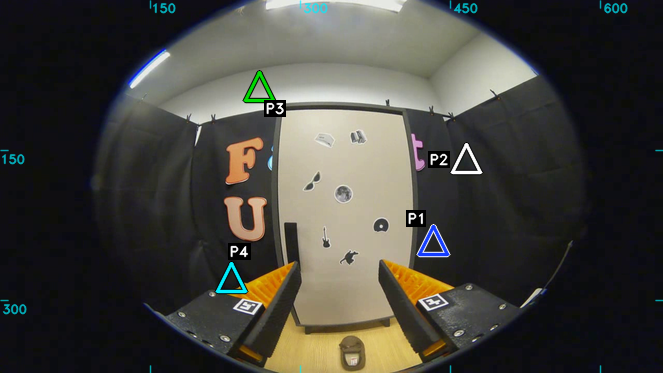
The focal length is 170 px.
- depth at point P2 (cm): 87.5
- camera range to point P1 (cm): 99.9
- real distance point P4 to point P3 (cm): 177.4
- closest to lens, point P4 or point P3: point P4
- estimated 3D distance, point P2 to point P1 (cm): 68.9
